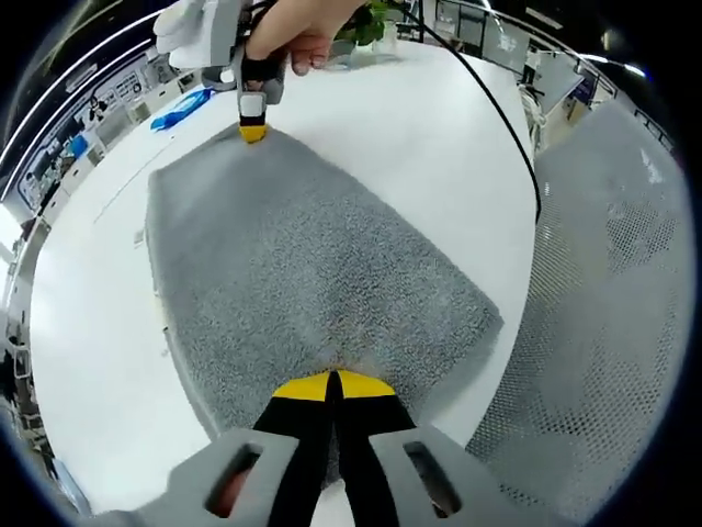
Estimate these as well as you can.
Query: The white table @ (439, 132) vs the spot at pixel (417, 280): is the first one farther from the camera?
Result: yep
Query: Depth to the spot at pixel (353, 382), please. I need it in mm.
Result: ~93 mm
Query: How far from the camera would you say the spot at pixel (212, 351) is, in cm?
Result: ~12.3 cm
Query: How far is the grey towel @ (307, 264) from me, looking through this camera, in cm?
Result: ~14.8 cm
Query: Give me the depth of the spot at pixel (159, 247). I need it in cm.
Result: ~17.2 cm
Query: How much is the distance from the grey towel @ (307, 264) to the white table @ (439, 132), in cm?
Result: ~24.3 cm
